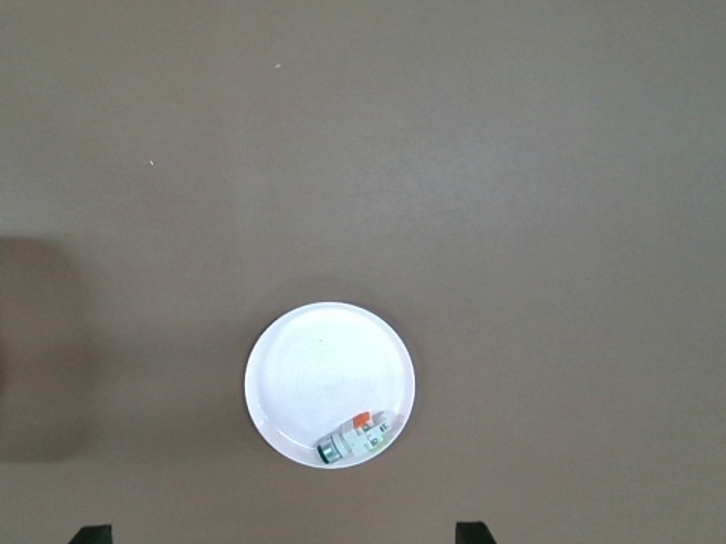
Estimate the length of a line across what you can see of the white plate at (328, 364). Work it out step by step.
Physical span: about 18.4 cm
Edge pixels: (245, 385), (414, 385)
Apparent span = 414 - 245 = 169 px
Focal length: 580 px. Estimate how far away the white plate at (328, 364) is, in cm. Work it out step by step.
Depth = focal length * physical span / apparent span = 580 * 18.4 / 169 = 63.1 cm
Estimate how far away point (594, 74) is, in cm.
59.9
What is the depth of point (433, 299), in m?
0.633
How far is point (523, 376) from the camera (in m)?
0.641
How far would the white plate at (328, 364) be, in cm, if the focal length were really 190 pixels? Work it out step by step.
Depth = focal length * physical span / apparent span = 190 * 18.4 / 169 = 20.7 cm
